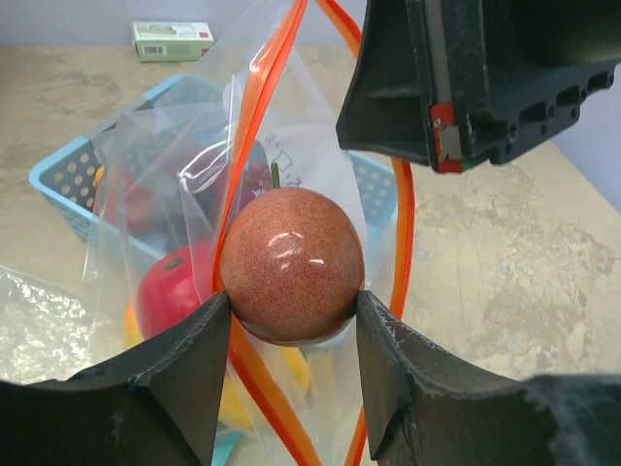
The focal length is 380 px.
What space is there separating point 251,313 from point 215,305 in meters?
0.01

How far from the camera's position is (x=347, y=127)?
0.17 metres

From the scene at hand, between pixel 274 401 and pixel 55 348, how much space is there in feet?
0.84

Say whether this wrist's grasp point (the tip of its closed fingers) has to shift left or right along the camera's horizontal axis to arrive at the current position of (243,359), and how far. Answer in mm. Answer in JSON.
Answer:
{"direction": "left", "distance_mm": 19}

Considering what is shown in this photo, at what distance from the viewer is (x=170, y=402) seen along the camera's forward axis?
73 millimetres

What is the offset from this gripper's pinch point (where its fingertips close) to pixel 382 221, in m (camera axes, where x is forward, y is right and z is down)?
(0.289, 0.086, -0.042)

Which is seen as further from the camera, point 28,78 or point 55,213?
point 28,78

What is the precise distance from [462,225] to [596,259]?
185 mm

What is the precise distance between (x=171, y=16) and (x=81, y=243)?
0.40 meters

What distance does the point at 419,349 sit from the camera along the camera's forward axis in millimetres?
87

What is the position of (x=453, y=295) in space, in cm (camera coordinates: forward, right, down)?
(41.6, 15.3, 6.5)

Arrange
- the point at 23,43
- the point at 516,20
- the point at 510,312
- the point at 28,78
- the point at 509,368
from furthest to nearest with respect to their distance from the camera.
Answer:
1. the point at 23,43
2. the point at 28,78
3. the point at 510,312
4. the point at 509,368
5. the point at 516,20

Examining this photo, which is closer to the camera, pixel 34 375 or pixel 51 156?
pixel 34 375

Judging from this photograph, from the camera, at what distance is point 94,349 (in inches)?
12.23

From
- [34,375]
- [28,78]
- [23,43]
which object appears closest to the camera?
[34,375]

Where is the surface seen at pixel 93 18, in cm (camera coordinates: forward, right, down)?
(54.7, -32.6, -31.9)

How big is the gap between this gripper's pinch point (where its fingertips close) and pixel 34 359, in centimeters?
27.4

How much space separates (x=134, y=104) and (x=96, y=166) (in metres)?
0.07

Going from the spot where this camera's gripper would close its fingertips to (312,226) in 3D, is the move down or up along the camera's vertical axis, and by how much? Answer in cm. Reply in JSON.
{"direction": "up", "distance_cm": 2.8}

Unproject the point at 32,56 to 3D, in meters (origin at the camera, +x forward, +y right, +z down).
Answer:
(0.527, -0.399, -0.253)

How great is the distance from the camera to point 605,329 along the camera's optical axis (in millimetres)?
425

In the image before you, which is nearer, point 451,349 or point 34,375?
point 34,375

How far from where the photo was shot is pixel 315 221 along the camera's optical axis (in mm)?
133

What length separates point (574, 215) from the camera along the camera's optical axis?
0.53m

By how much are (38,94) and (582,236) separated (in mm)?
747

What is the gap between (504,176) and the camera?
55.4 centimetres

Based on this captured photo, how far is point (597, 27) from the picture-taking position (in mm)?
79
